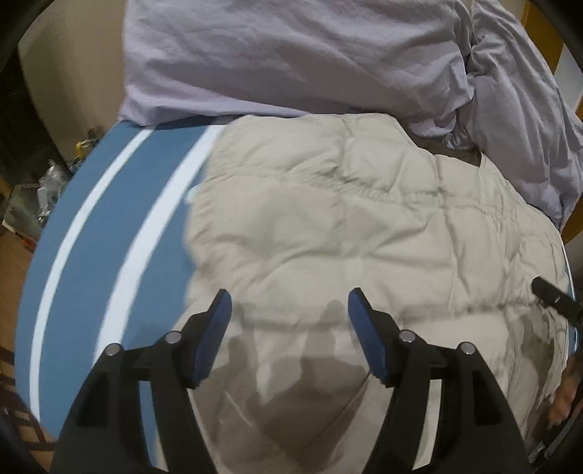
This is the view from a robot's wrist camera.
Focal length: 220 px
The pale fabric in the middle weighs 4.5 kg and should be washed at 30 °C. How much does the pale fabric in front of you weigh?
The pale fabric weighs 4.5 kg.
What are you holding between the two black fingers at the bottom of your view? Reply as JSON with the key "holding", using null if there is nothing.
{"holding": null}
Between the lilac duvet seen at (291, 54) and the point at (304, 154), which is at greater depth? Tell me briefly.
The lilac duvet seen at (291, 54) is more distant.
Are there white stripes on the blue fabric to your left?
Yes, there are.
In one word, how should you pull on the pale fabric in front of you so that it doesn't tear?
Gently
